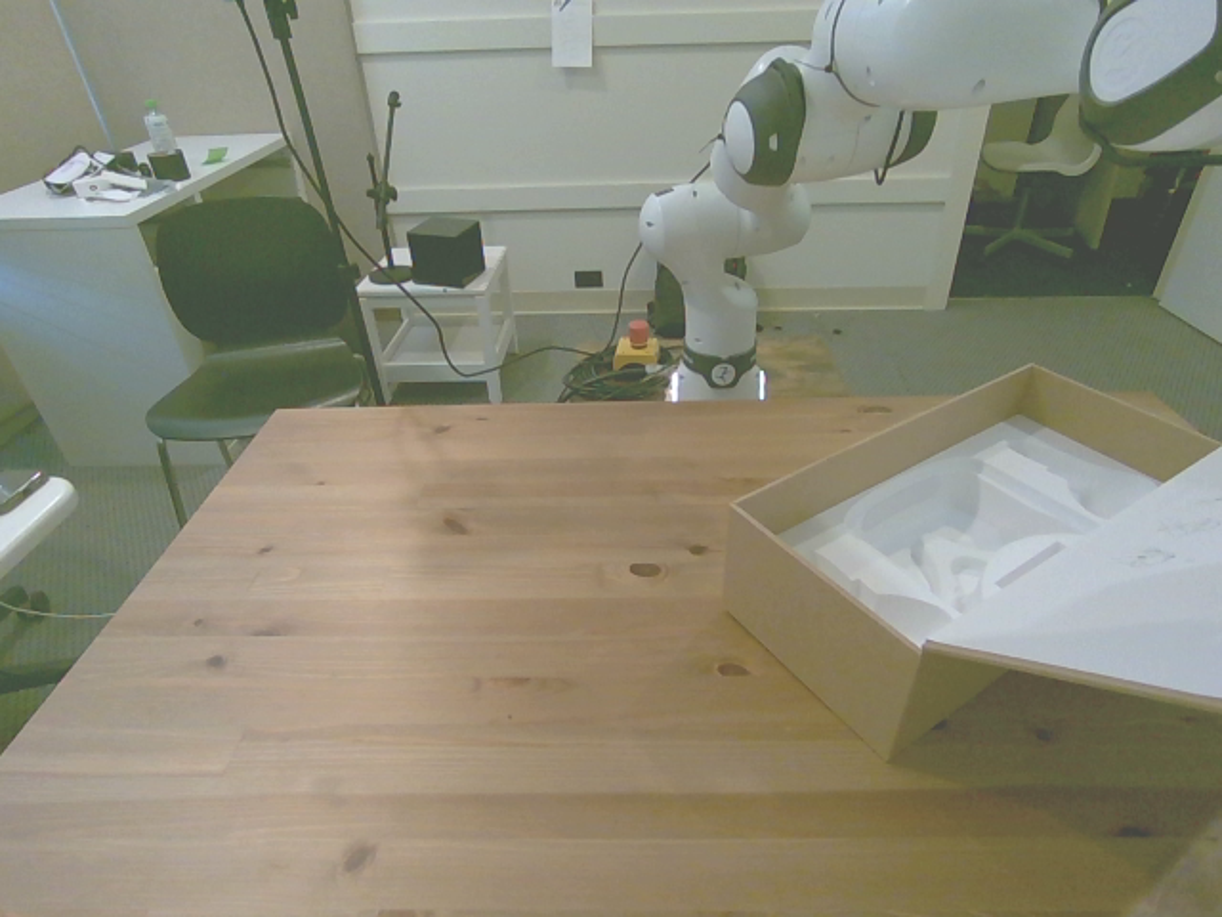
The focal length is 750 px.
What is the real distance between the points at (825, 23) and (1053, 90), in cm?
20.2
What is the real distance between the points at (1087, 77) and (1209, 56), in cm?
7.0
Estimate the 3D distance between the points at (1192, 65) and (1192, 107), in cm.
2.4
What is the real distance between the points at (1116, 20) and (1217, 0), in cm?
5.3
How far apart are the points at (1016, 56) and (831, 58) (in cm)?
16.0
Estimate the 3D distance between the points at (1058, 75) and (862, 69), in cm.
14.4
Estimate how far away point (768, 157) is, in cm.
72.6
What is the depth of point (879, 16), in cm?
58.1
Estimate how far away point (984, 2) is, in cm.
54.0
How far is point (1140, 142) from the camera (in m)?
0.411
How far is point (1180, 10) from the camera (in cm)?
36.2
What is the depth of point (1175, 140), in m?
0.404
